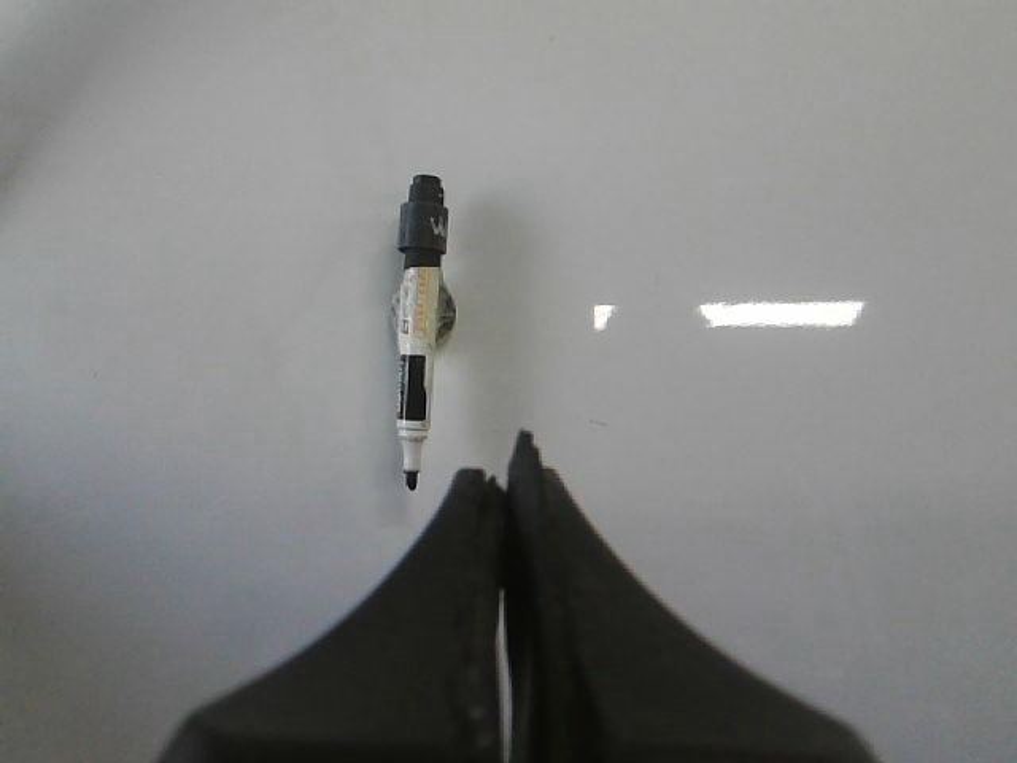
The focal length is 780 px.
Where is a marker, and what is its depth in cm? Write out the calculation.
Position in the image: (421, 215)
Edges: (403, 467), (427, 175)
Size in pixels = √((427 - 403)² + (467 - 175)²) = 293 px
Actual size ≈ 12.8 cm
Distance from the camera = focal length × actual size / size in pixels = 780 × 12.8 / 293 = 34.1 cm
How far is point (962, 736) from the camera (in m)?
0.346
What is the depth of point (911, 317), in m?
0.356
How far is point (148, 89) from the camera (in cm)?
37.9
